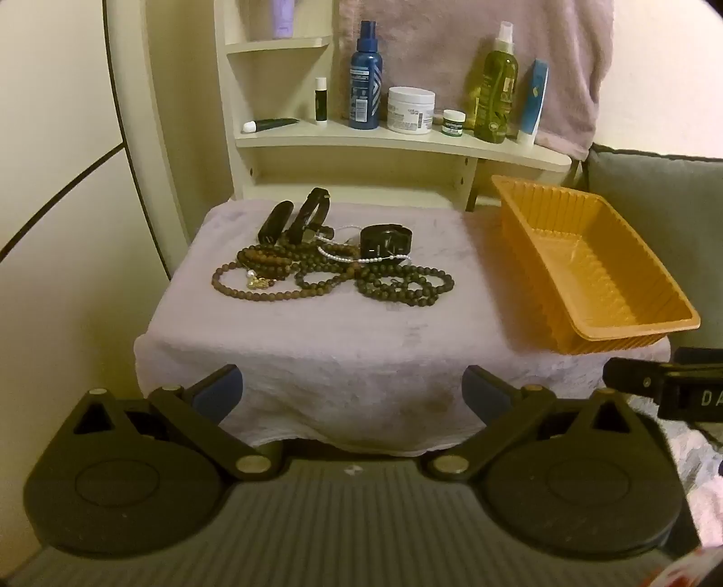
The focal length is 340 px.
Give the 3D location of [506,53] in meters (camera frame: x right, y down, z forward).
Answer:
(0.203, -0.307, 0.330)

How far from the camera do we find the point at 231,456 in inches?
2.35

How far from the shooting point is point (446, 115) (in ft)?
1.323

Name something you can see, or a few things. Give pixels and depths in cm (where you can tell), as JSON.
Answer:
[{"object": "white jar", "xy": [410, 109], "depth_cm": 38.1}, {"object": "black watch", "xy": [387, 237], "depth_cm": 34.2}, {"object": "pinkish towel", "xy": [475, 54], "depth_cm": 36.1}, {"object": "pale lilac towel", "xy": [326, 343], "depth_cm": 28.0}, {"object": "green bottle", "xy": [495, 86], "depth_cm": 36.0}, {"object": "thin pearl bracelet", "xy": [362, 260]}]

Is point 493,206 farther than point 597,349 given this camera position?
Yes

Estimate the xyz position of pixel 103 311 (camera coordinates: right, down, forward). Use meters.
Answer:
(-0.392, 0.039, 0.423)

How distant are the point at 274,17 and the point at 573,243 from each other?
19.79 inches

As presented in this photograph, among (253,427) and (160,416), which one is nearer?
(160,416)

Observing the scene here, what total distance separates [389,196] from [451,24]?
27.3 centimetres

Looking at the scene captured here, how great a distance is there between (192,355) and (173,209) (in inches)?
14.34

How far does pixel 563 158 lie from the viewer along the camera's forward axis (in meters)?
0.410

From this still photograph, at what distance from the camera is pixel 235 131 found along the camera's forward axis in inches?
15.31

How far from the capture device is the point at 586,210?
40.3 cm

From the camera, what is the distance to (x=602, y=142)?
451 mm

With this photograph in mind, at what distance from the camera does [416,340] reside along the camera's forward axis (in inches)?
11.21

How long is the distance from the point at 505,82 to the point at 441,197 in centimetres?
20.1

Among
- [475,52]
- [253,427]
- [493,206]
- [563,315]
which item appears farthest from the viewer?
[493,206]

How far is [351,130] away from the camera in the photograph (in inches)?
16.15
